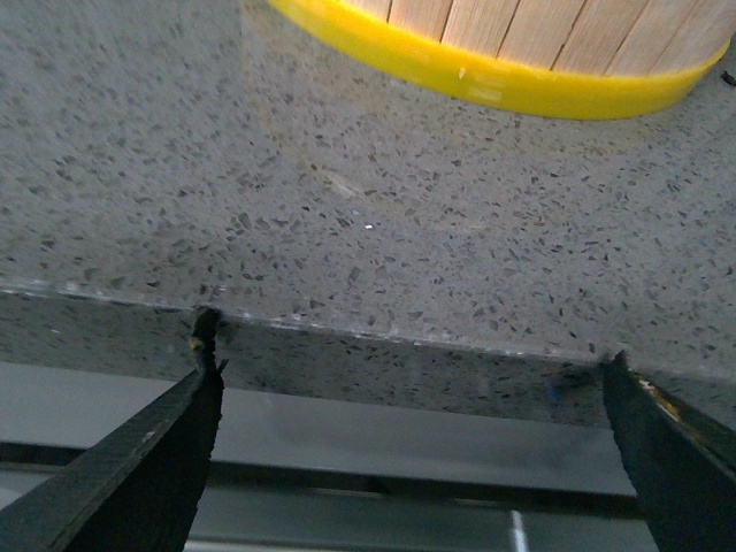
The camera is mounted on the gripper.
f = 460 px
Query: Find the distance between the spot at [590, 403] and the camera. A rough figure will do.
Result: roughly 11 cm
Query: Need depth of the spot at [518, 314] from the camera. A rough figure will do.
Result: roughly 10 cm
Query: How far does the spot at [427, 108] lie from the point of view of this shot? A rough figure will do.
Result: roughly 14 cm
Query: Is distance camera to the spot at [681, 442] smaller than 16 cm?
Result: yes
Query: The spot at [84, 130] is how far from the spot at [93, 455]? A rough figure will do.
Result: roughly 8 cm
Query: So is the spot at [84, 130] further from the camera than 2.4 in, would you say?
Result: yes
